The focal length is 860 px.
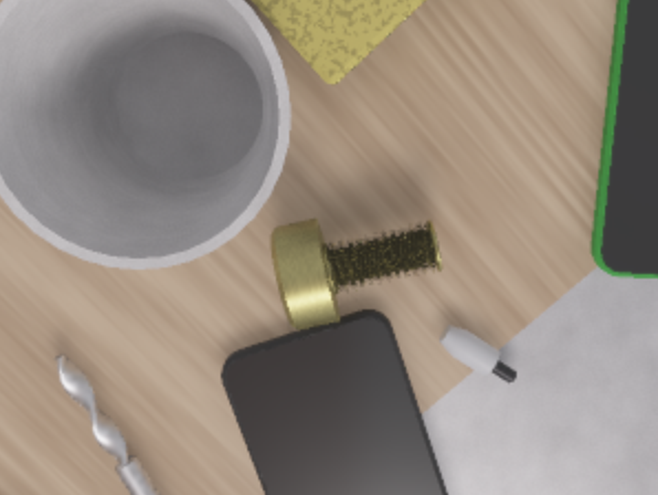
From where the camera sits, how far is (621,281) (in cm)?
32.9

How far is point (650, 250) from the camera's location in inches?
12.48

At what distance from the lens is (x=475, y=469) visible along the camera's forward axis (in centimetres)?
34.4

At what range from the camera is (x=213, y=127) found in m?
0.316

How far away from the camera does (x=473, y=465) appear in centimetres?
34.4

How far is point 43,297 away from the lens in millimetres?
333
